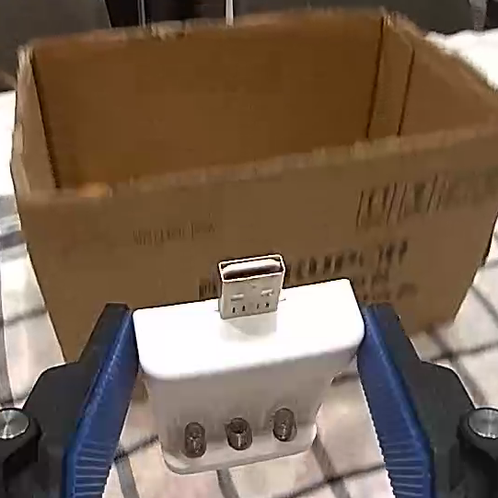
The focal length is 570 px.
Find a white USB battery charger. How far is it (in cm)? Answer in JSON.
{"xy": [249, 378], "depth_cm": 10.8}
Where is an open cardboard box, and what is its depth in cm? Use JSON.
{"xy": [261, 194], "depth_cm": 22.3}
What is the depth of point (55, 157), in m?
0.347
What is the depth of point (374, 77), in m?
0.383
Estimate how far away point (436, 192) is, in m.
0.252
